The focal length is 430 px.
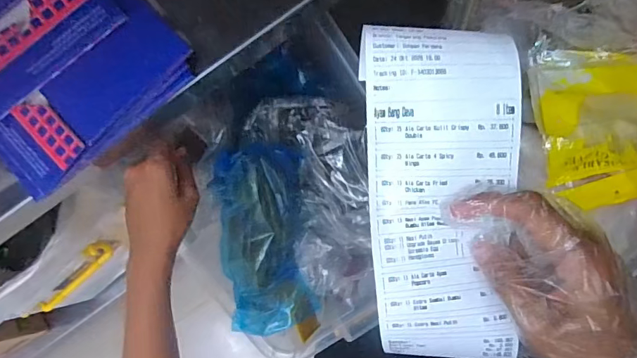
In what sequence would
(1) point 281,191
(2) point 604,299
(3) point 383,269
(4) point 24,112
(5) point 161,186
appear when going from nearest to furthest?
(2) point 604,299
(3) point 383,269
(4) point 24,112
(5) point 161,186
(1) point 281,191

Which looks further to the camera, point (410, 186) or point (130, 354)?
point (130, 354)

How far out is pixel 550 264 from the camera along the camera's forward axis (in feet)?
0.65

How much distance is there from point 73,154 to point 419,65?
0.897ft

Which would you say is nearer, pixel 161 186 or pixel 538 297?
pixel 538 297

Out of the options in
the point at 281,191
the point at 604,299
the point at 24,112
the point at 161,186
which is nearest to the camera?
the point at 604,299

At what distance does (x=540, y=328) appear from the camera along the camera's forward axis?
0.20 meters

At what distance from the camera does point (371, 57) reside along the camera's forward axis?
0.748 feet

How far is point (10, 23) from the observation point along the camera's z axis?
36.8 centimetres

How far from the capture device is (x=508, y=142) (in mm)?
216

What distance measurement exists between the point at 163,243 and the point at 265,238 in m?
0.12

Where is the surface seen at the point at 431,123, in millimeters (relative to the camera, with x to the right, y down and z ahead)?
(60, -29, 225)

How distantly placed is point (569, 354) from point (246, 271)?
0.37 metres

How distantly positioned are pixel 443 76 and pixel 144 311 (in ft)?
1.06

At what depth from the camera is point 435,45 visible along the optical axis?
0.23 metres

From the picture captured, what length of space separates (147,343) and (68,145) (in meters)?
0.18

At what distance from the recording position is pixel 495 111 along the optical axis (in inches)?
8.47

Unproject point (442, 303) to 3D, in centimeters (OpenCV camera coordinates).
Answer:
(7.0, 7.0, 23.3)

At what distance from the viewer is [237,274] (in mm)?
505

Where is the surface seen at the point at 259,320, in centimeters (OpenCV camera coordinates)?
(-6.7, 16.3, 49.5)

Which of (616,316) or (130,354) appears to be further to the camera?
(130,354)

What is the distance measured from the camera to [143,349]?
0.38m

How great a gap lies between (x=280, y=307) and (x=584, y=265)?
36.0cm
